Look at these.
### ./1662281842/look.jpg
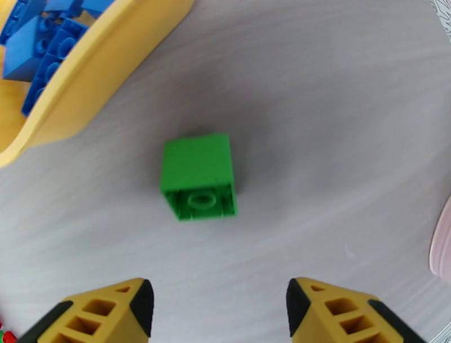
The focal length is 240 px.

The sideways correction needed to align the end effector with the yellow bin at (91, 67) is 5 centimeters left.
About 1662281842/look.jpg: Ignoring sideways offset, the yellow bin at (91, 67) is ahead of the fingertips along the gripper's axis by 3 centimeters.
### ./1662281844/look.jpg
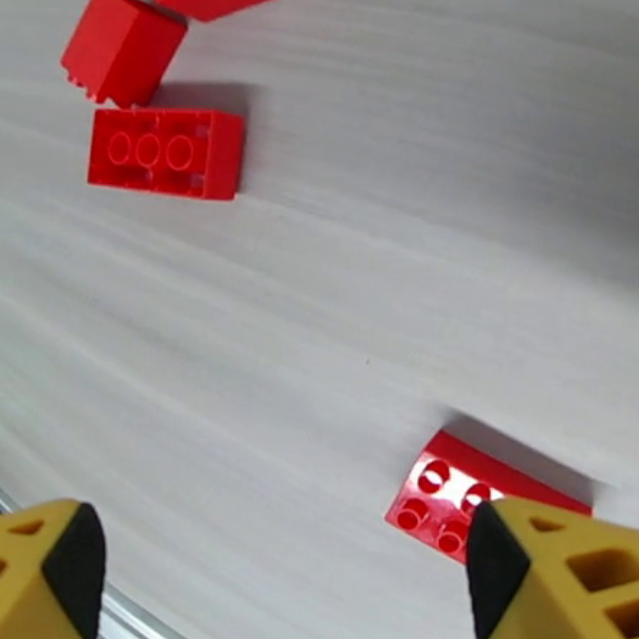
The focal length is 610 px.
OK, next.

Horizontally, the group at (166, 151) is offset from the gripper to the left.
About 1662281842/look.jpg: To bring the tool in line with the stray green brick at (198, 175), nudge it left.
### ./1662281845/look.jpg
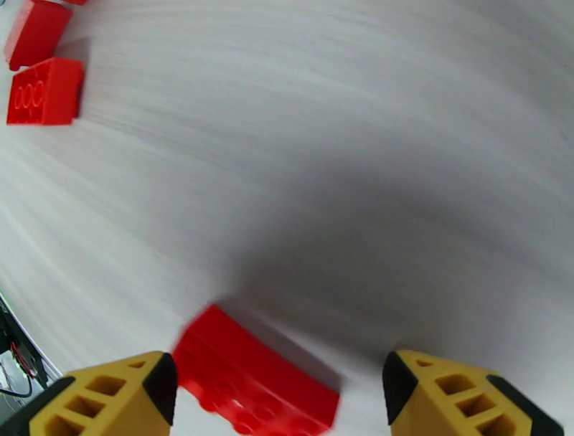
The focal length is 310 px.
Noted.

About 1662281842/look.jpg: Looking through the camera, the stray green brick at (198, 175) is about 10 centimeters away.
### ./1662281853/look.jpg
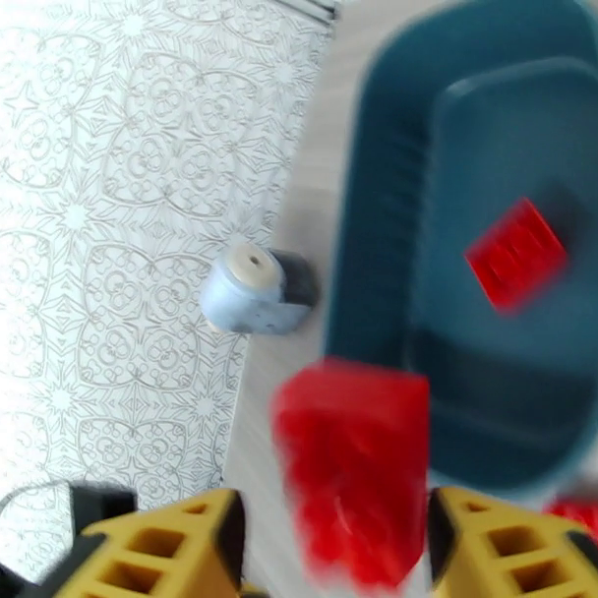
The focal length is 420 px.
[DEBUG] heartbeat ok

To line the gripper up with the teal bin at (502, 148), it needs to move 9 centimeters right.
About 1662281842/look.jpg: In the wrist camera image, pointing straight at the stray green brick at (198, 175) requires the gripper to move up.
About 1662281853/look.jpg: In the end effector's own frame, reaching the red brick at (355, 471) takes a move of 0 centimeters right, 1 centimeter up and 1 centimeter forward.
